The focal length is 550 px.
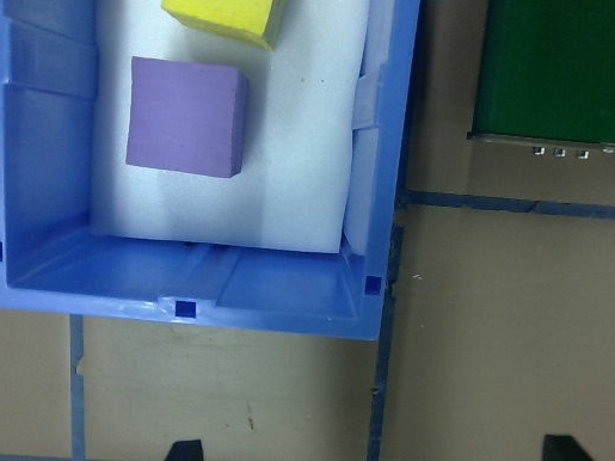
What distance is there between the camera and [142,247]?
0.379 meters

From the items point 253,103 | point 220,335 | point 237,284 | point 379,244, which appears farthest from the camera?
point 220,335

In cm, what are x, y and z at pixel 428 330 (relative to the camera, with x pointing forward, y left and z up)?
(43.5, -9.6, -8.0)

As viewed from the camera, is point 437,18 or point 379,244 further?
point 437,18

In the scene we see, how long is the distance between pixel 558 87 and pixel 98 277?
29.4 cm

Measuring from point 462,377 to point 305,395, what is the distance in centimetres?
12.9

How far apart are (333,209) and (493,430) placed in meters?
0.237

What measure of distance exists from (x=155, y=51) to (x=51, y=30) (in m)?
0.071

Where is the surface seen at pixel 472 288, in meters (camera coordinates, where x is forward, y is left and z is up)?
(0.428, -0.129, -0.046)

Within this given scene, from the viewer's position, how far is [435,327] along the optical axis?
0.434m

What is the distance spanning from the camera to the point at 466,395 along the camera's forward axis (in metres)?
0.445

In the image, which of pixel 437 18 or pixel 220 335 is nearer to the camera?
pixel 437 18

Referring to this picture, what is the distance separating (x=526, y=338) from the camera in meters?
0.436

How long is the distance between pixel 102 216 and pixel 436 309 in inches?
10.12

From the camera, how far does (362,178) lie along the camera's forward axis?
322 mm

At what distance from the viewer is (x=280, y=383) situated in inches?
17.45

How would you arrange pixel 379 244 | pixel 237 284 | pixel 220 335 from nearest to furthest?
pixel 379 244 < pixel 237 284 < pixel 220 335

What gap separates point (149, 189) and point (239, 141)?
2.97 inches

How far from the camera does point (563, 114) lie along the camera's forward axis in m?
0.338

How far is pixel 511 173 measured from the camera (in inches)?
16.24

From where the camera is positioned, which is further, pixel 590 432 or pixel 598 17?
pixel 590 432

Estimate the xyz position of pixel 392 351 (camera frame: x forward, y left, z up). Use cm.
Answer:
(43.8, -6.8, -9.7)

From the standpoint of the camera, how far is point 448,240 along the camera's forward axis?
42.2 cm
